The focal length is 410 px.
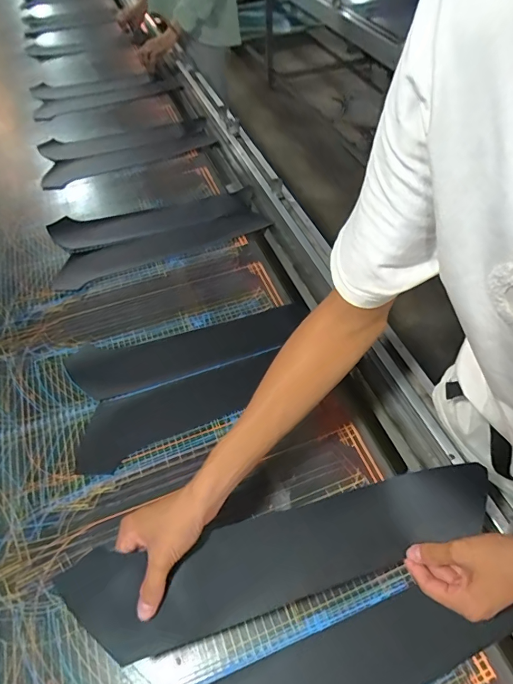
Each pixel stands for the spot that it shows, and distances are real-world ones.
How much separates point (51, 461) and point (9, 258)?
51.4 centimetres

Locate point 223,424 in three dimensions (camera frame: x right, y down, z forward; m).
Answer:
(-0.050, 0.127, 0.635)

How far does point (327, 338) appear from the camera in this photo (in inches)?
16.98

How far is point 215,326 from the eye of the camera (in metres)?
0.761

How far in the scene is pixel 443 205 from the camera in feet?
0.930

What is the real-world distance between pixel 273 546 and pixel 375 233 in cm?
33.0

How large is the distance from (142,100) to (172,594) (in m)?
1.488

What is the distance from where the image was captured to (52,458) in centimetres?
60.6

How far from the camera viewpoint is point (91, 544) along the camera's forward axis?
1.757ft

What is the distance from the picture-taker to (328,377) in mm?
439

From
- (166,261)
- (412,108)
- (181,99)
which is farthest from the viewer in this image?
(181,99)

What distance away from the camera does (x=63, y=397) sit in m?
0.671

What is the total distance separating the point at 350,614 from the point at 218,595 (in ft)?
0.578

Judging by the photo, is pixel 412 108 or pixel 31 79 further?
pixel 31 79

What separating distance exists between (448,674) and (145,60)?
2063 mm

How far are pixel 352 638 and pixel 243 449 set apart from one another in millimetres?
262

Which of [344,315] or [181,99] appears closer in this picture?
[344,315]

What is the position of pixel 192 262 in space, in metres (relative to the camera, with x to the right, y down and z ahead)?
(-0.134, -0.166, 0.867)

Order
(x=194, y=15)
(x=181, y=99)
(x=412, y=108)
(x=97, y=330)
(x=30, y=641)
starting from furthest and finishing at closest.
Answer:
(x=194, y=15) > (x=181, y=99) > (x=97, y=330) > (x=30, y=641) > (x=412, y=108)

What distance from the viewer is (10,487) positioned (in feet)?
1.912

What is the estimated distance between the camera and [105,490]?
579 millimetres

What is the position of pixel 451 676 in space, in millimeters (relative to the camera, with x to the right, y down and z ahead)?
(213, 367, 444)

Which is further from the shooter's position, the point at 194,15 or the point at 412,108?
the point at 194,15
